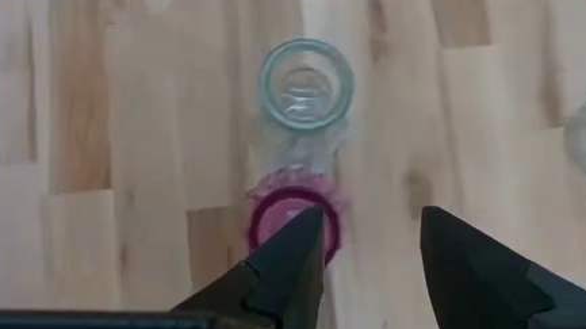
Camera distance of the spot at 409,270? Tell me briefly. Looks like 28.7 centimeters.
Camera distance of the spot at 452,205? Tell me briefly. Looks like 28.9 centimeters.
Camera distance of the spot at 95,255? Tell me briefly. Looks like 28.9 centimeters.
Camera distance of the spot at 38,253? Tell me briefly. Looks like 28.9 centimeters.
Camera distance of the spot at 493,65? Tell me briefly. Looks like 29.5 centimeters.
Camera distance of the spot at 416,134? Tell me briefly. Looks like 29.2 centimeters.
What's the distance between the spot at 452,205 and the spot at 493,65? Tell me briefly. About 10.3 centimeters apart.
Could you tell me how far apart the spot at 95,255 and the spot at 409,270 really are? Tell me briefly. Roughly 20.0 centimeters in a straight line.
